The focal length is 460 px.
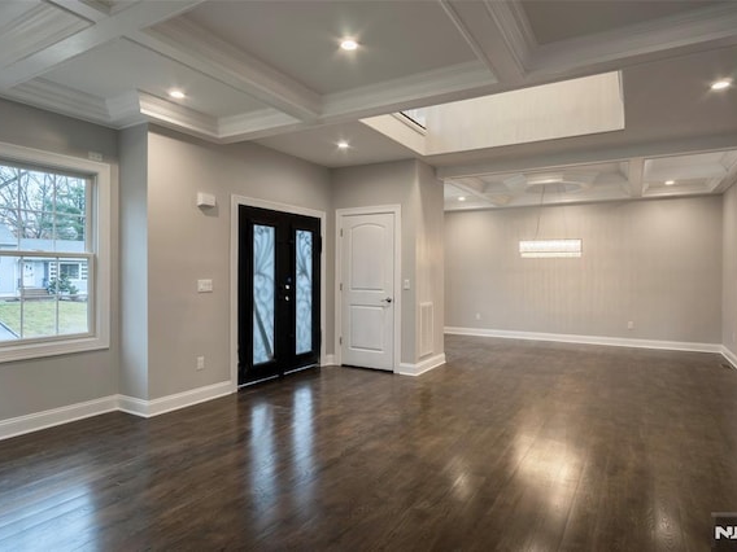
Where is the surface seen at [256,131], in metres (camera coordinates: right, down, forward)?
(-1.08, -1.40, 4.42)

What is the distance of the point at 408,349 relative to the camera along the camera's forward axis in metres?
5.85

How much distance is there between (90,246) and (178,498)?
8.81ft

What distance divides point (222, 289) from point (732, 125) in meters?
5.35

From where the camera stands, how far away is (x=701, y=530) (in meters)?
2.27

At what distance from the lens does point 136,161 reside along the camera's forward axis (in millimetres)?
4266

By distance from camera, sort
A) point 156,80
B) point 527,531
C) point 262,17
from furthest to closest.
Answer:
point 156,80
point 262,17
point 527,531

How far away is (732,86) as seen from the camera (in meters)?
3.44

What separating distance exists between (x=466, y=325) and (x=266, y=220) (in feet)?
18.3

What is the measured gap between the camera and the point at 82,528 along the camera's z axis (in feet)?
7.74

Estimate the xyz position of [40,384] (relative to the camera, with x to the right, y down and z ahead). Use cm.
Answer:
(-274, 91, 388)

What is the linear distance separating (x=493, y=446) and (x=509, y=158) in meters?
3.67

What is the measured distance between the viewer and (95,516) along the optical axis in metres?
2.47

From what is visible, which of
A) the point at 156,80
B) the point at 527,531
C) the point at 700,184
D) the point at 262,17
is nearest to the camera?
the point at 527,531

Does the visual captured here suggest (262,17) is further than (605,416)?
No

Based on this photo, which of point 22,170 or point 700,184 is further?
point 700,184

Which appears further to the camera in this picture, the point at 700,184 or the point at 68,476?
the point at 700,184

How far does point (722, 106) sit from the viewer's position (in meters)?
3.86

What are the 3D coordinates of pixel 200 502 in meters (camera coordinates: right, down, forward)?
(-0.95, 1.29, 2.61)

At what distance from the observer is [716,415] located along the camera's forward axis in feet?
13.5

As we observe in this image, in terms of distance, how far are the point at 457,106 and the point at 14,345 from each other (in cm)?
491

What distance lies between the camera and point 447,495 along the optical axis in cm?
267

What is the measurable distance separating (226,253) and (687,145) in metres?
5.03
